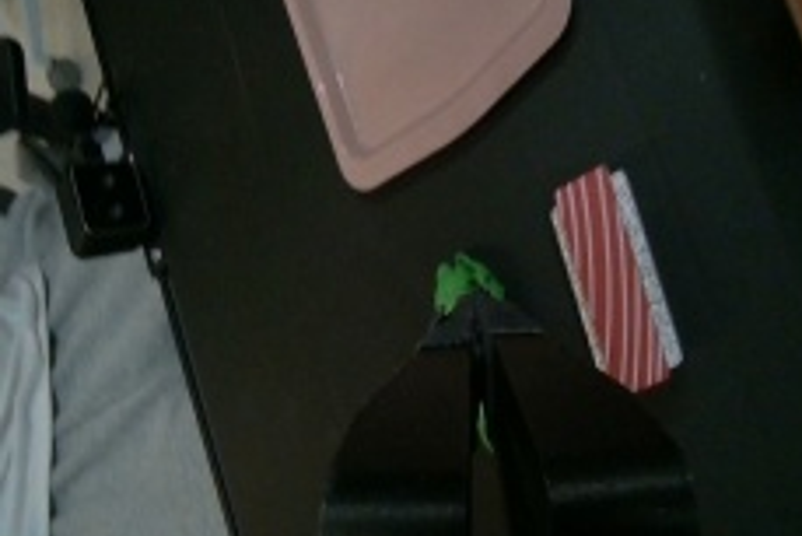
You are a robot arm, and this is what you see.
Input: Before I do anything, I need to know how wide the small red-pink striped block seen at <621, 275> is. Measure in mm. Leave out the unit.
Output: 36
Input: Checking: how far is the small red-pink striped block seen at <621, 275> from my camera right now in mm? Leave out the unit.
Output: 244
